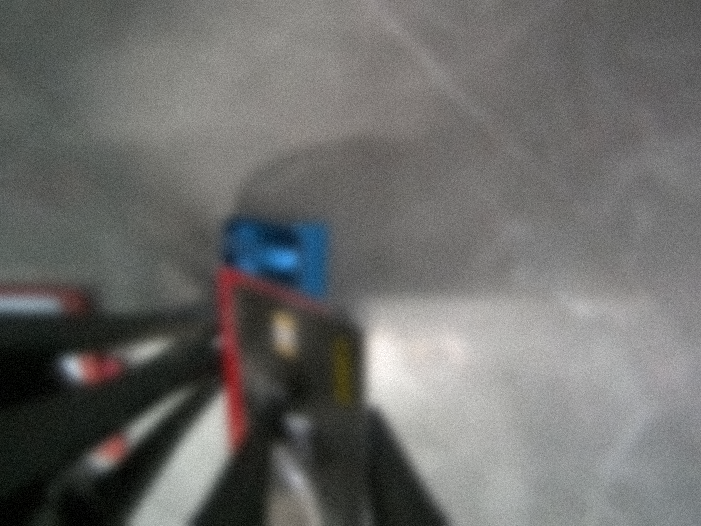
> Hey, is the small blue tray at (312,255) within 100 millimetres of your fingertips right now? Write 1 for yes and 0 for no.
1
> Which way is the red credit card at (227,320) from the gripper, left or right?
left
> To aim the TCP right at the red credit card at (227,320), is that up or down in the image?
up
